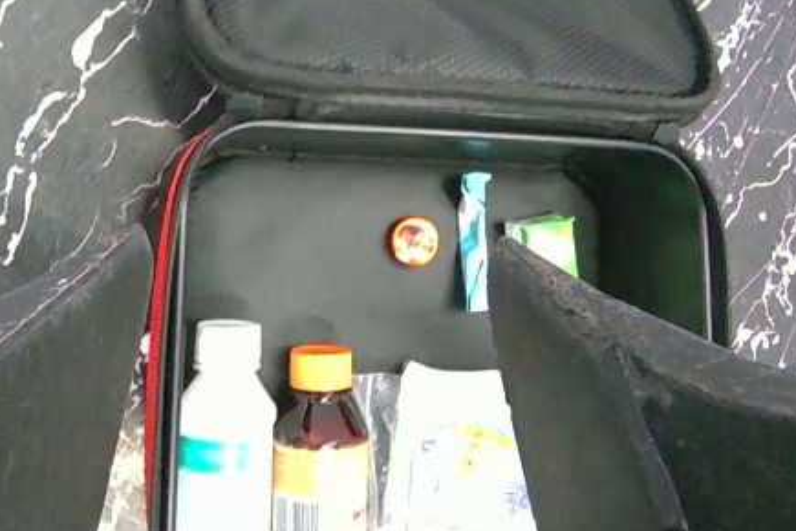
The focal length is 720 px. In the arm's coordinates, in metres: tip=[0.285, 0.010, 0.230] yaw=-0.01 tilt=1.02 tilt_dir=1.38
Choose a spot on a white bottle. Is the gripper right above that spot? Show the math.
White bottle: pixel (224, 451)
Going straight down, the gripper lands at: (206, 251)
Offset right in the image ≈ 0.004 m
Offset up in the image ≈ -0.084 m
Image right, in the arm's axes = (cos(yaw), sin(yaw)) = (cos(-0.01), sin(-0.01)) = (1.000, -0.010)
Image up, in the arm's axes = (-sin(yaw), cos(yaw)) = (0.010, 1.000)
Move = offset right · image right + offset up · image up = 0.004 · (1.000, -0.010) + (-0.084) · (0.010, 1.000) = (0.003, -0.084) m
Target = tip + move = (0.285, 0.010) + (0.003, -0.084) = (0.288, -0.074) m
Length of the move = √(0.003² + (-0.084)²) = 0.084 m
Lined up (within 0.02 m)? 0.084 ≥ 0.02, so no
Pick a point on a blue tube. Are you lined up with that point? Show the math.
Blue tube: pixel (474, 231)
Going straight down, the gripper lands at: (206, 251)
Offset right in the image ≈ 0.137 m
Offset up in the image ≈ 0.010 m
Image right, in the arm's axes = (cos(yaw), sin(yaw)) = (cos(-0.01), sin(-0.01)) = (1.000, -0.010)
Image up, in the arm's axes = (-sin(yaw), cos(yaw)) = (0.010, 1.000)
Move = offset right · image right + offset up · image up = 0.137 · (1.000, -0.010) + 0.010 · (0.010, 1.000) = (0.137, 0.009) m
Target = tip + move = (0.285, 0.010) + (0.137, 0.009) = (0.422, 0.019) m
Length of the move = √(0.137² + 0.009²) = 0.137 m
Lined up (within 0.02 m)? 0.137 ≥ 0.02, so no
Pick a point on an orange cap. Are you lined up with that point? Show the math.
Orange cap: pixel (321, 368)
Going straight down, the gripper lands at: (206, 251)
Offset right in the image ≈ 0.049 m
Offset up in the image ≈ -0.053 m
Image right, in the arm's axes = (cos(yaw), sin(yaw)) = (cos(-0.01), sin(-0.01)) = (1.000, -0.010)
Image up, in the arm's axes = (-sin(yaw), cos(yaw)) = (0.010, 1.000)
Move = offset right · image right + offset up · image up = 0.049 · (1.000, -0.010) + (-0.053) · (0.010, 1.000) = (0.048, -0.053) m
Target = tip + move = (0.285, 0.010) + (0.048, -0.053) = (0.333, -0.043) m
Length of the move = √(0.048² + (-0.053)²) = 0.072 m
Lined up (within 0.02 m)? 0.072 ≥ 0.02, so no
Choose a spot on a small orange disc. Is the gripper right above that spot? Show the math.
Small orange disc: pixel (412, 240)
Going straight down, the gripper lands at: (206, 251)
Offset right in the image ≈ 0.104 m
Offset up in the image ≈ 0.006 m
Image right, in the arm's axes = (cos(yaw), sin(yaw)) = (cos(-0.01), sin(-0.01)) = (1.000, -0.010)
Image up, in the arm's axes = (-sin(yaw), cos(yaw)) = (0.010, 1.000)
Move = offset right · image right + offset up · image up = 0.104 · (1.000, -0.010) + 0.006 · (0.010, 1.000) = (0.104, 0.005) m
Target = tip + move = (0.285, 0.010) + (0.104, 0.005) = (0.389, 0.015) m
Length of the move = √(0.104² + 0.005²) = 0.104 m
Lined up (within 0.02 m)? 0.104 ≥ 0.02, so no
